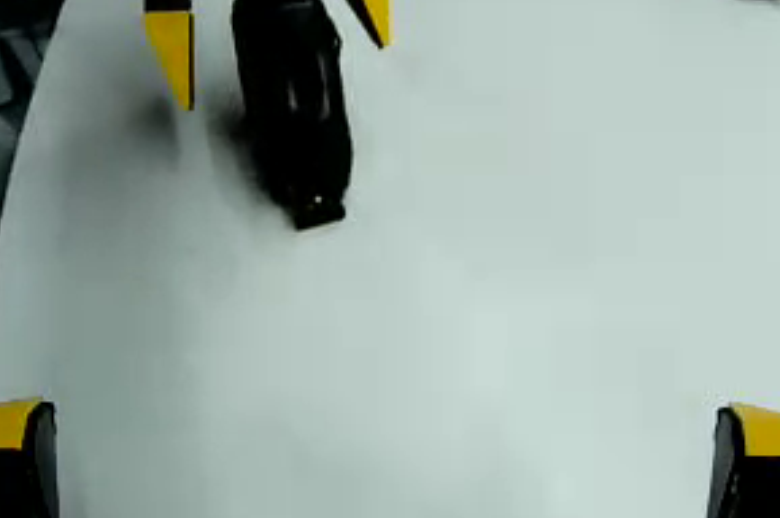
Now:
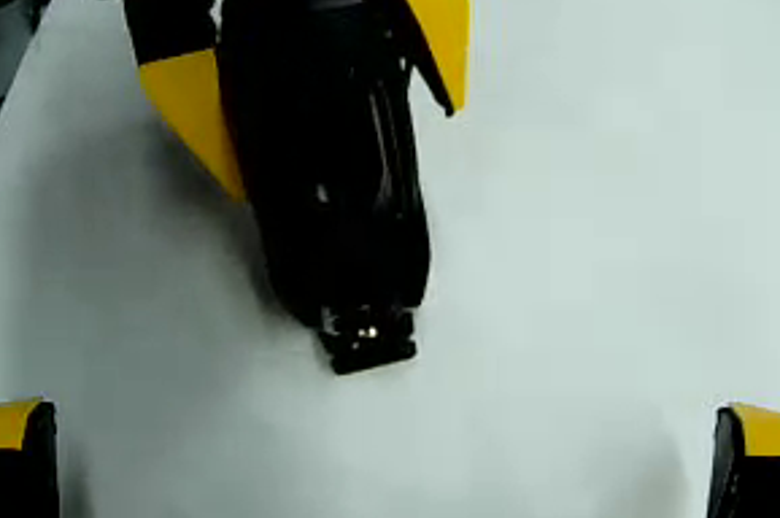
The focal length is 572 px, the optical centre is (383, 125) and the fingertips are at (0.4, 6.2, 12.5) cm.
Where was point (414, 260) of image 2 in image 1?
[342, 155]
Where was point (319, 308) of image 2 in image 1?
[285, 186]
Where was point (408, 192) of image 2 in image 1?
[339, 113]
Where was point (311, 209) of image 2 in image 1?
[285, 110]
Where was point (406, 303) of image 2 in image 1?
[338, 183]
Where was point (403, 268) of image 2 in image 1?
[342, 158]
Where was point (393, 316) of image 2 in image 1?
[330, 189]
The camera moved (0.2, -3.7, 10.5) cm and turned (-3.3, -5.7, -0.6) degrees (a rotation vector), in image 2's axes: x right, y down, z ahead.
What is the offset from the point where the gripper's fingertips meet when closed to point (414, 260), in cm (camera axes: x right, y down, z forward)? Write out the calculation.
Match in image 1: (342, 155)
Lens distortion: small
Without the rotation = (342, 155) rotated by (3.3, 5.7, 0.6) degrees = (399, 122)
Shift in y = 122 - 260 = -138 px
Pixels from centre = 122 - 125 = -3 px
Depth = (focal length * move down - pixels from centre * move ahead) / shift = (572 * (-3.7) - (-3) * 10.5) / (-138) = (-2116.4 - (-31.5)) / (-138) = -2084.9 / (-138) = 15.1 cm
Right of the camera = (x - centre x) * depth / focal length = (414 - 383) * 15.1 / 572 = 0.8 cm
Down from the camera = (y - centre y) * depth / focal length = (260 - 125) * 15.1 / 572 = 3.6 cm
Offset = (right, down, depth) - fingertips = (0.8, 3.6, 15.1) - (0.4, 6.2, 12.5) = (0.4, -2.6, 2.6) cm
If I closed now, would that point be between the fingertips? no
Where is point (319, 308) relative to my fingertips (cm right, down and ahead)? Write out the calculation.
Match in image 1: (285, 186)
Lens distortion: small
Without the rotation = (285, 186) rotated by (3.3, 5.7, 0.6) degrees = (343, 152)
Shift in y = 152 - 308 = -156 px
Pixels from centre = 152 - 125 = 27 px
Depth = (focal length * move down - pixels from centre * move ahead) / shift = (572 * (-3.7) - 27 * 10.5) / (-156) = (-2116.4 - 283.5) / (-156) = -2399.9 / (-156) = 15.4 cm
Right of the camera ≈ -1.8 cm
Down from the camera ≈ 5.1 cm
Offset = (right, down, depth) - fingertips = (-1.8, 5.1, 15.4) - (0.4, 6.2, 12.5) = (-2.2, -1.1, 2.9) cm
If I closed now, would that point be between the fingertips? no
